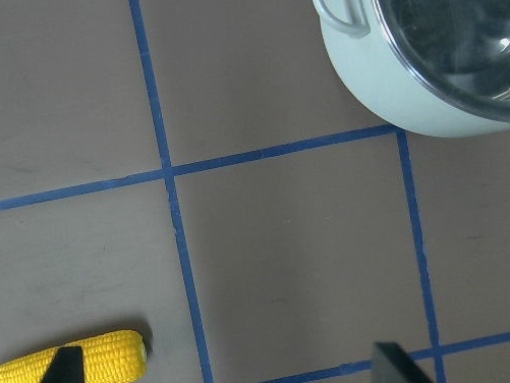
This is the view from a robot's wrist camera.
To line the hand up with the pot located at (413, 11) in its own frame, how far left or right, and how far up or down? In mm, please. 196 right / 188 up
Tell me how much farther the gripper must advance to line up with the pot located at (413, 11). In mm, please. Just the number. 292
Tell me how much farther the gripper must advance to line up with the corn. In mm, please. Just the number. 270
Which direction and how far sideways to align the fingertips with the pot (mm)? 196 right
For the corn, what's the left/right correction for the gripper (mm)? 80 left
